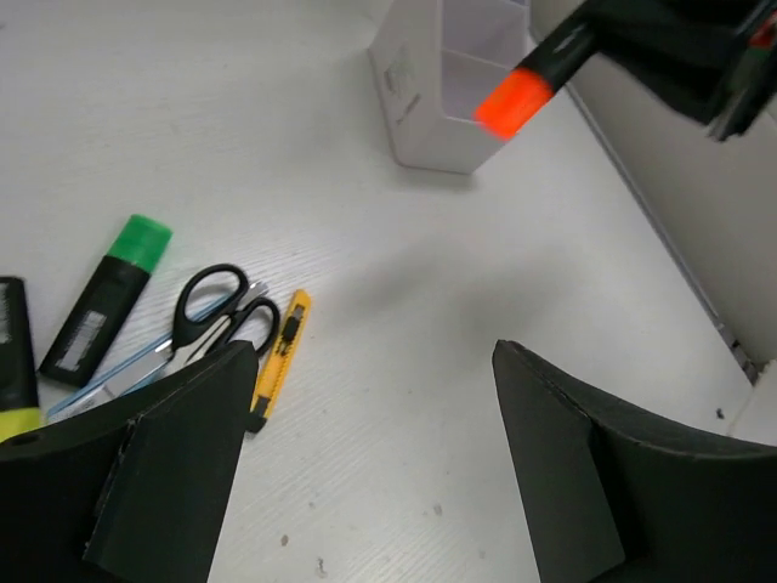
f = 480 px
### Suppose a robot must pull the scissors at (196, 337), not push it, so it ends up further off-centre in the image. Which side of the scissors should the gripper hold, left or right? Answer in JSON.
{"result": "left"}

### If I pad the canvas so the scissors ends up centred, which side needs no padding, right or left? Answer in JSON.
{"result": "right"}

